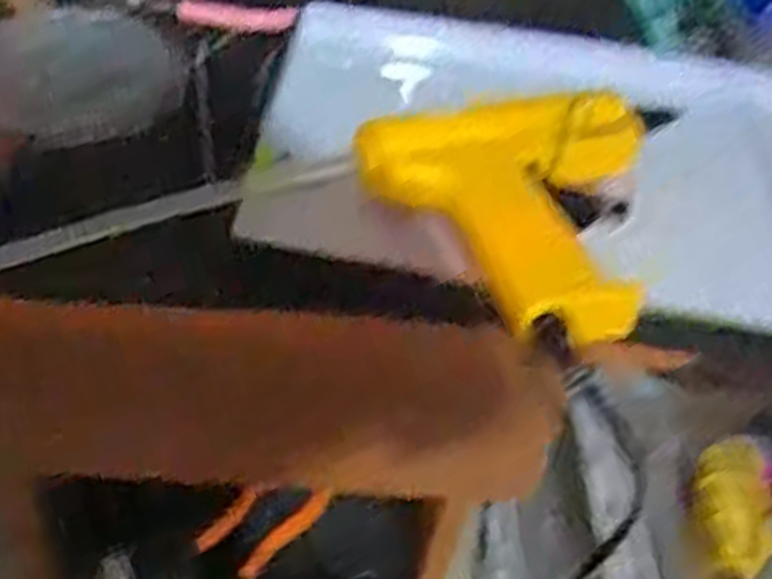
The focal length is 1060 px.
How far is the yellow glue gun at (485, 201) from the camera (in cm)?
39.4
